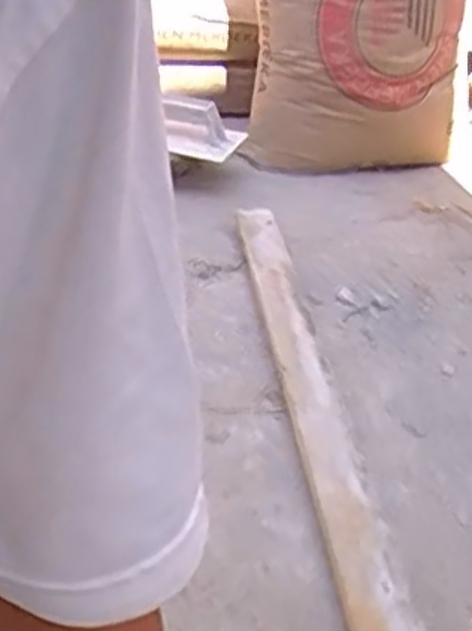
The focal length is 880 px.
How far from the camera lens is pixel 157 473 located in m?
0.28

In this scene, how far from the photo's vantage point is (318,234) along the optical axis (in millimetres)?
1089

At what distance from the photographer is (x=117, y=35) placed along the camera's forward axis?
19.9cm

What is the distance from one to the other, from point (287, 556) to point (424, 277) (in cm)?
43.2

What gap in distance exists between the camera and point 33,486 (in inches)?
10.38

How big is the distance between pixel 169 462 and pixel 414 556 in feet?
1.51

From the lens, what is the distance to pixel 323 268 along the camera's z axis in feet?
3.35

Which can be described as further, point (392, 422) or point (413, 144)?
point (413, 144)

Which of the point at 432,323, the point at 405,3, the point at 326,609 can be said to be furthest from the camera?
the point at 405,3

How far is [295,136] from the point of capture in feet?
3.88

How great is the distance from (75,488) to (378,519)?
0.47 m

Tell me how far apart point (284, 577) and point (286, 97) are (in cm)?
67.8

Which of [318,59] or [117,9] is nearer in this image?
[117,9]

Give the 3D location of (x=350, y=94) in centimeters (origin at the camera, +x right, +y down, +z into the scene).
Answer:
(15.2, -29.2, 114.2)

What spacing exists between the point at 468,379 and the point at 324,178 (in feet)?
1.39

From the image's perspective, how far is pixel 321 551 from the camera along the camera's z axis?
2.259 feet

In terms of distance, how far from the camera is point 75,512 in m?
0.27

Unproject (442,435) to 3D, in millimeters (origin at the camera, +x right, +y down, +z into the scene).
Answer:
(190, 109, 819)

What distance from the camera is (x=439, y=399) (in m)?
0.86

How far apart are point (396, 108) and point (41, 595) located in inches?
38.96

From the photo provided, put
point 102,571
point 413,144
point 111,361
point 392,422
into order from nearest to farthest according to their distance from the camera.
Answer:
point 111,361 < point 102,571 < point 392,422 < point 413,144

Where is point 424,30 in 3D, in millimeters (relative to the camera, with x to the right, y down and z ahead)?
(247, -370, 1110)

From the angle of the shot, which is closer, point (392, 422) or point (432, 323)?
point (392, 422)
